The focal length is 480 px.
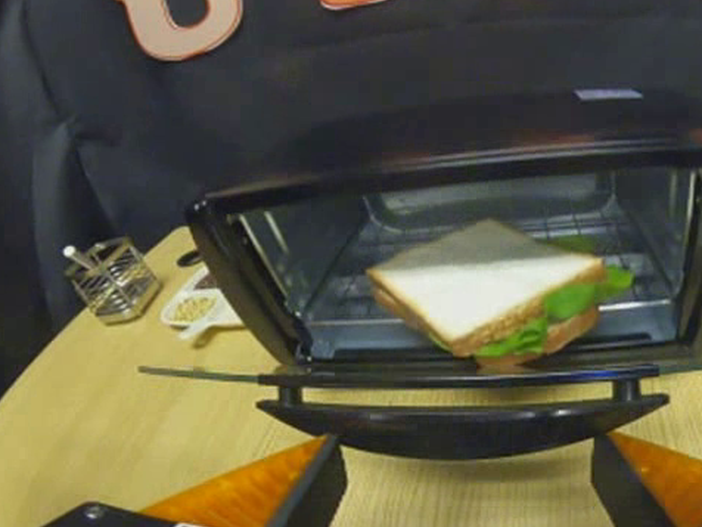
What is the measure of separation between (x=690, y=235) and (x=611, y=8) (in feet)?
2.04

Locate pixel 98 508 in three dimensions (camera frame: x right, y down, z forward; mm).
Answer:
(-64, 63, 88)

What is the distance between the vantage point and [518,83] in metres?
0.72

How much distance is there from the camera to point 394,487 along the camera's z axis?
10.44 inches

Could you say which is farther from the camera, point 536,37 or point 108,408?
point 536,37

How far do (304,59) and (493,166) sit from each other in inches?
27.58

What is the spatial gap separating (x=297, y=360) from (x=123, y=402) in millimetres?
216

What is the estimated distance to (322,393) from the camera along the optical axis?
0.37m

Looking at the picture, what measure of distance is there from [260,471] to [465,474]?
0.581ft

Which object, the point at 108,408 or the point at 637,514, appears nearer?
the point at 637,514

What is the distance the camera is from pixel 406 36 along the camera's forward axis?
2.402 feet

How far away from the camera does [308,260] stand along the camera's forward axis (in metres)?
0.39

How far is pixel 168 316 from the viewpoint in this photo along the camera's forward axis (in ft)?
1.87

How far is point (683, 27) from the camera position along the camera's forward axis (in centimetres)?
55.5

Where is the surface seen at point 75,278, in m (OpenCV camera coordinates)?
(-0.376, 0.018, 0.576)

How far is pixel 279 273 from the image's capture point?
13.67 inches

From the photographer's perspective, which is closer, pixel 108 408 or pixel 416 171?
pixel 416 171

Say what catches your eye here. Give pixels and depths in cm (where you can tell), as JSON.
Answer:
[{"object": "toaster oven", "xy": [512, 229], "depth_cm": 33.7}, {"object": "wire holder", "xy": [111, 281]}]
